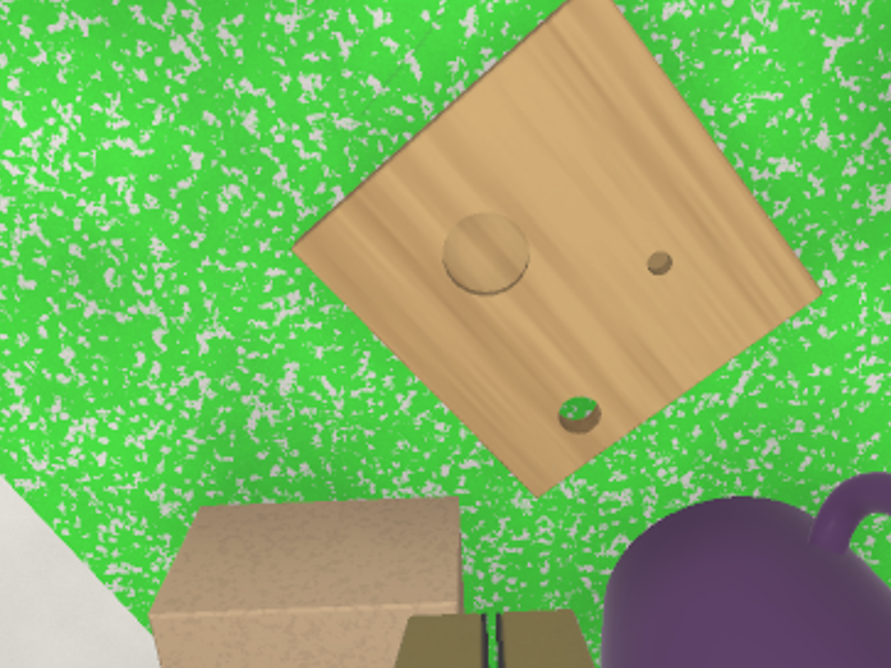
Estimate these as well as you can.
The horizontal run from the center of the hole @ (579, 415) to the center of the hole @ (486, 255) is 0.050 m.
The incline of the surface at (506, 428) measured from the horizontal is 0 degrees.
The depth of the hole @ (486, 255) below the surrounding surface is 0.003 m.
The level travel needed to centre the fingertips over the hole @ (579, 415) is 0.035 m.
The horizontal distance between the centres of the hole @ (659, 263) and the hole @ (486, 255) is 0.042 m.
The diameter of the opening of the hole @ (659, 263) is 0.006 m.
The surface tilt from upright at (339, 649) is 90 degrees.
